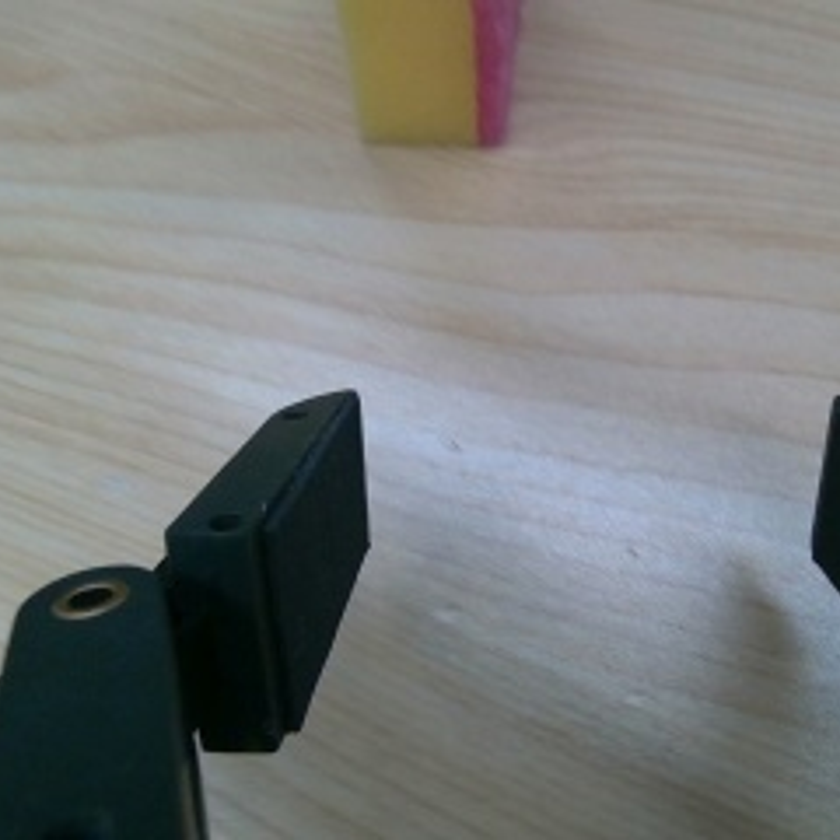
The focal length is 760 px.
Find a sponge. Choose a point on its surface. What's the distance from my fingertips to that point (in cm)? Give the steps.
Where the fingertips would meet: at (590, 464), depth ≈ 11.2 cm
Sponge: at (432, 47), depth ≈ 14.1 cm
Ahead = object depth − fingertip depth = 14.1 − 11.2 = 2.9 cm
Right of the fingertips ≈ -2.7 cm
Down from the fingertips ≈ -7.6 cm
Total distance = √(ahead² + right² + down²) = √(2.9² + (-2.7)² + (-7.6)²) = 8.6 cm
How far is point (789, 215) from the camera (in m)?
0.154
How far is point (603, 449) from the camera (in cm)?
12.7
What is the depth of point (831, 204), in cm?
15.6
